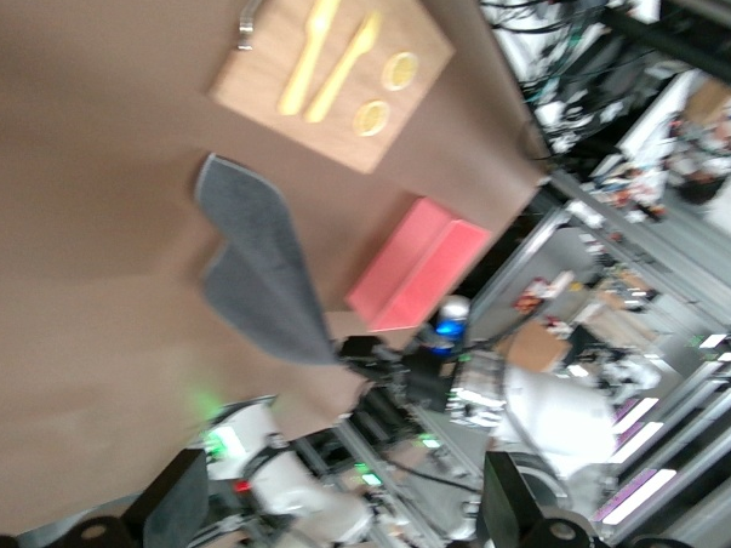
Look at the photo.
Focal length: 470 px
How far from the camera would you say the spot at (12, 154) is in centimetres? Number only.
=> 44.3
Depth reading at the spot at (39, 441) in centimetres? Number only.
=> 72.7
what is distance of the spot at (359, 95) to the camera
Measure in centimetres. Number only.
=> 66.9
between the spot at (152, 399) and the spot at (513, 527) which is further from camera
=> spot at (152, 399)
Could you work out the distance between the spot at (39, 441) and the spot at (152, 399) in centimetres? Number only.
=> 17.5
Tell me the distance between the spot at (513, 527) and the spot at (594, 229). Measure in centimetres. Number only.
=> 209.4
